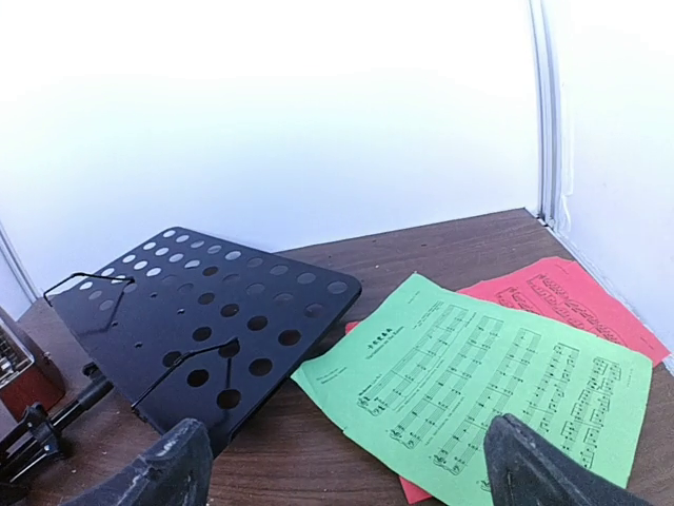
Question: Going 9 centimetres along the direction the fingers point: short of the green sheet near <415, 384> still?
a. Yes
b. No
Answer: a

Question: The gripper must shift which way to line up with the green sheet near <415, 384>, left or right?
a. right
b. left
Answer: a

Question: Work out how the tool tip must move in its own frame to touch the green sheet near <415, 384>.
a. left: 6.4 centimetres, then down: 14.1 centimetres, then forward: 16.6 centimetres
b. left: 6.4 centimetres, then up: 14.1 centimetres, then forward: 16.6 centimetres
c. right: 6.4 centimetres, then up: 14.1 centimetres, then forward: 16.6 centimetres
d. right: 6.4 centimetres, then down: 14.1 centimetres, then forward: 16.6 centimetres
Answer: d

